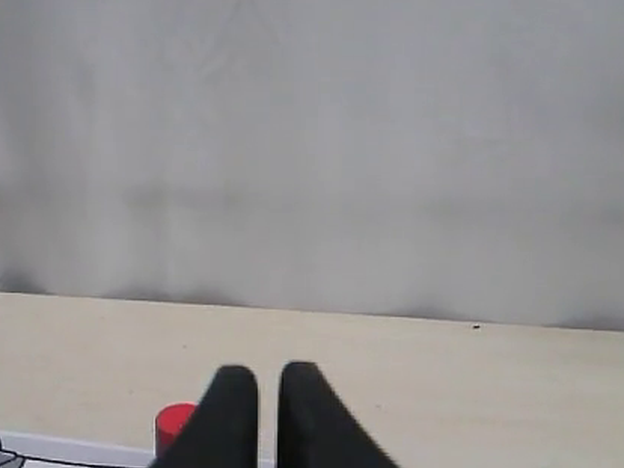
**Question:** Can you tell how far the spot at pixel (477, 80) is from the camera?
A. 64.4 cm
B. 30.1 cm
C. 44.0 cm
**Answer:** A

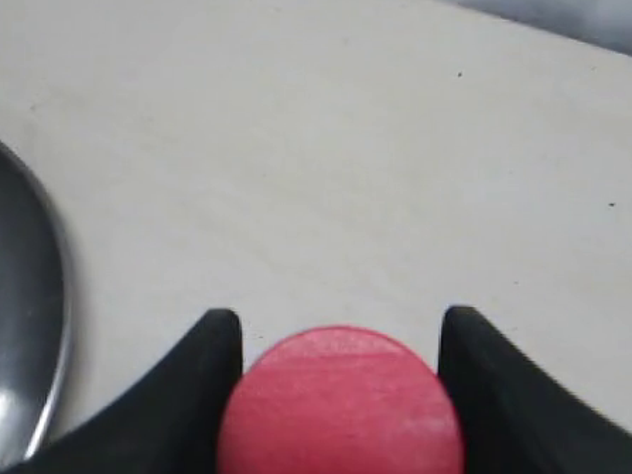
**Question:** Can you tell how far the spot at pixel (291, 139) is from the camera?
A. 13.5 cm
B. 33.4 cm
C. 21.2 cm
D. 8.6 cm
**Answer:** B

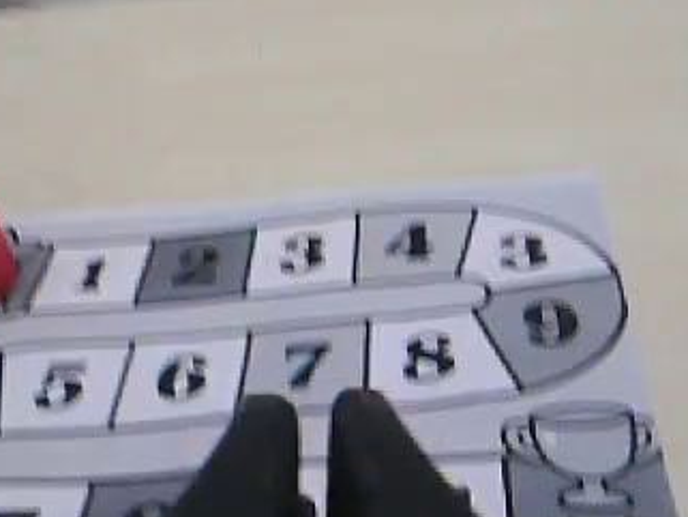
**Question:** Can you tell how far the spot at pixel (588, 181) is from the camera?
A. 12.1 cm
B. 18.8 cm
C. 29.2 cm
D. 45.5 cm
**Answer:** D

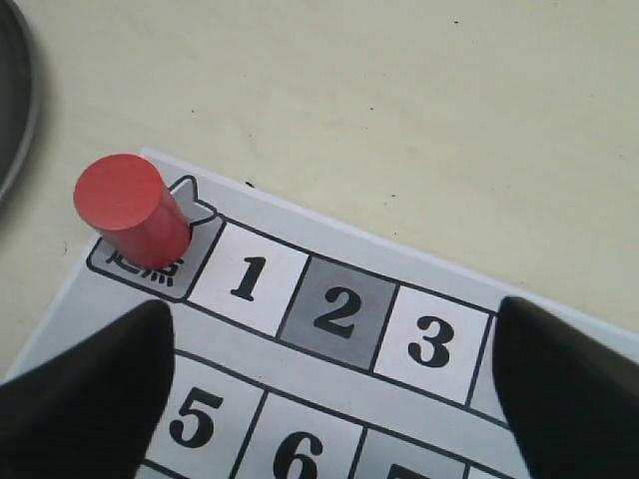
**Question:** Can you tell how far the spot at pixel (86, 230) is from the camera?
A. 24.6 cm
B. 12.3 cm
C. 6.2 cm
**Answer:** A

